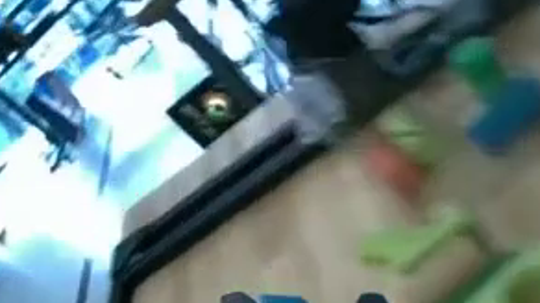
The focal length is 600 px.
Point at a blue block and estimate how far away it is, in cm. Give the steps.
Pixel: (515, 113)
Edge pixels: (494, 98), (528, 132)
Apparent size = √((528 − 494)² + (132 − 98)²) = 48 px
Actual size ≈ 3.8 cm
Depth = focal length × actual size ÷ apparent size = 600 × 3.8 ÷ 48 = 47.5 cm
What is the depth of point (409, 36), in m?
0.60
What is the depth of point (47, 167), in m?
4.32
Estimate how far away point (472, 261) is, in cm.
39.7
